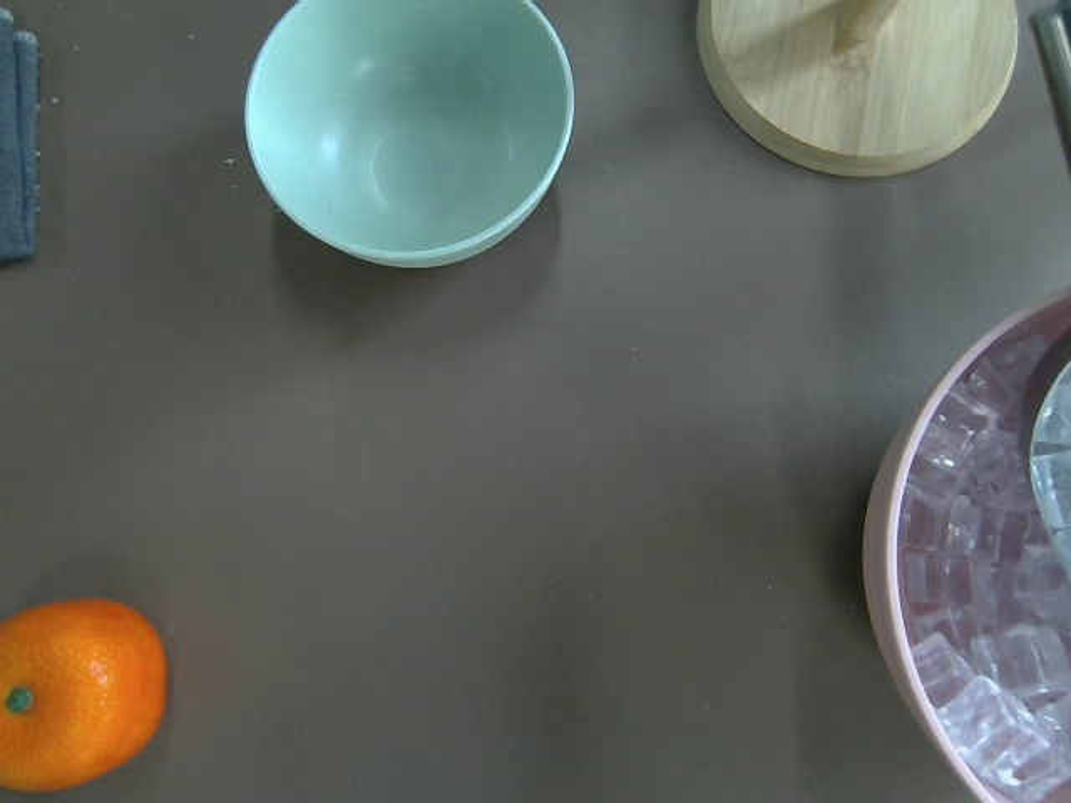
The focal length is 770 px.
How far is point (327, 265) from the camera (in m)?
0.366
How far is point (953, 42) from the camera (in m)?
0.362
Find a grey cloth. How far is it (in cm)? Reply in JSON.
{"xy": [20, 59], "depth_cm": 38.0}
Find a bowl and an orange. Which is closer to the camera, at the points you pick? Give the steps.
Bowl: at (410, 121), depth ~ 36.7 cm
Orange: at (84, 661), depth ~ 29.2 cm
Depths: 29.2 < 36.7
Answer: orange
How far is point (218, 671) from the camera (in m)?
0.336
